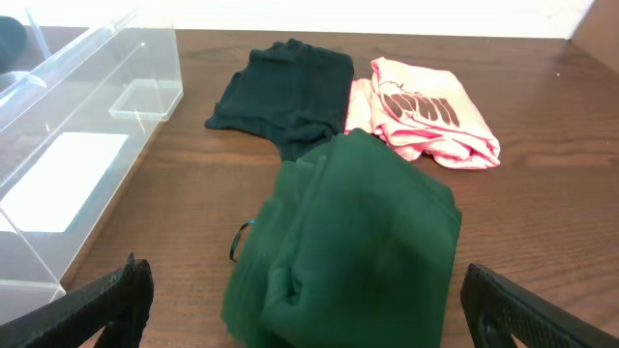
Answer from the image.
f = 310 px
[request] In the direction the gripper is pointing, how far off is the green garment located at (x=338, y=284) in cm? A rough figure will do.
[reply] It's 6 cm.
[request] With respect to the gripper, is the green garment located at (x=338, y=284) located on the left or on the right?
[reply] Looks like right.
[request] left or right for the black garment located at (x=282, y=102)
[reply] My answer: left.
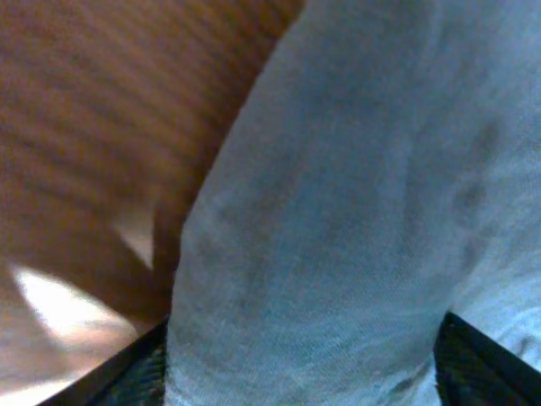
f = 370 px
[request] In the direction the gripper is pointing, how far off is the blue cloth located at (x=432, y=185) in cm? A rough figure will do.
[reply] It's 2 cm.
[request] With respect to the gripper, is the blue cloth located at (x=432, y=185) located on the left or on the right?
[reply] Looks like right.
